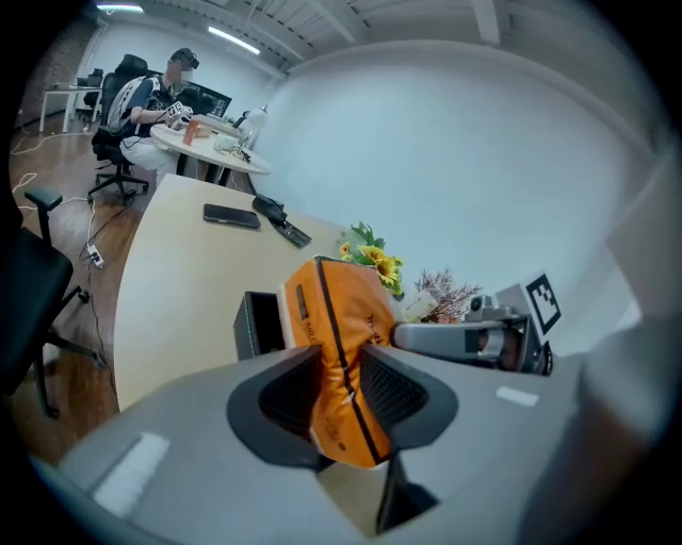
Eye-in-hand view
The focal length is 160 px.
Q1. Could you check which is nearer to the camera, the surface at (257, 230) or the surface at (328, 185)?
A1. the surface at (257, 230)

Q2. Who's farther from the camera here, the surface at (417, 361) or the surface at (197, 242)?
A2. the surface at (197, 242)

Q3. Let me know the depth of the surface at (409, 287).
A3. 34.6 in

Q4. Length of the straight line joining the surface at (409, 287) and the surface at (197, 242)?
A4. 37.0 in

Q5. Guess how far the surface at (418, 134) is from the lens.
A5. 33.1 in

